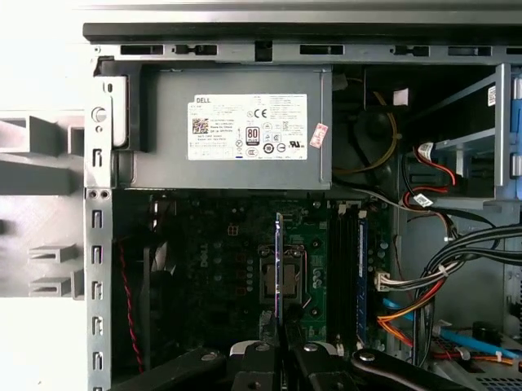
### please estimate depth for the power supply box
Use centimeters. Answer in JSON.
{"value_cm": 21.0}

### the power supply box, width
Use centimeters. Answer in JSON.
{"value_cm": 7.9}

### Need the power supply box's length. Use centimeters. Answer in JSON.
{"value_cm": 11.7}

